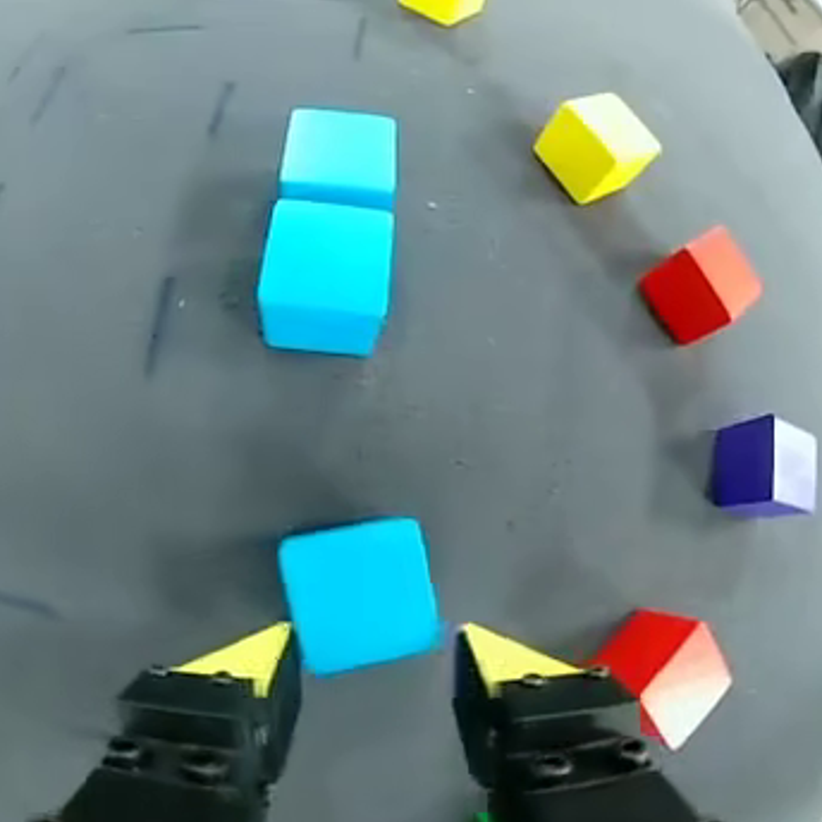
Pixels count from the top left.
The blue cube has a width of 3.1 centimetres.
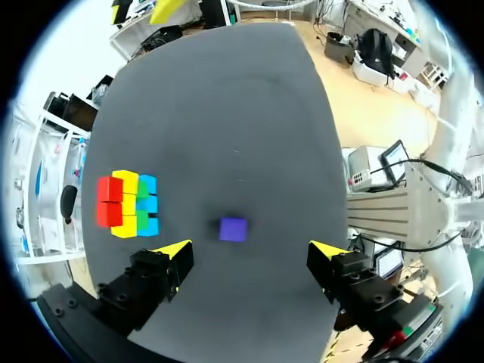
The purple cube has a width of 3.6 centimetres.
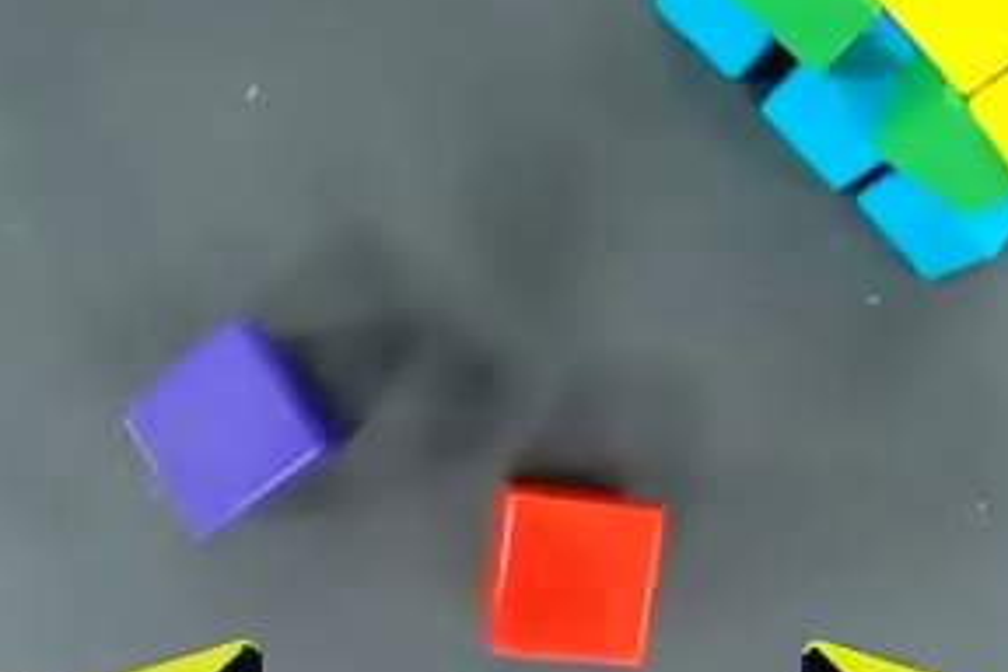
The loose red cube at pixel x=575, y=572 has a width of 3.2 centimetres.
